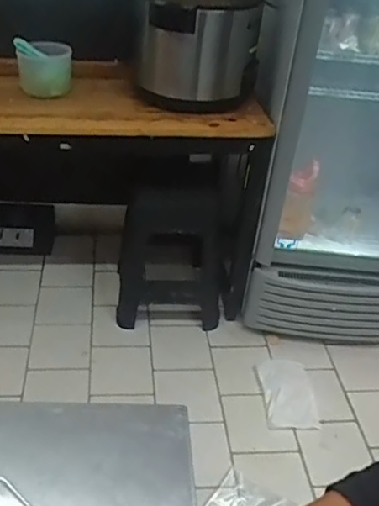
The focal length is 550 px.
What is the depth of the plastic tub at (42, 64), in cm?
157.4
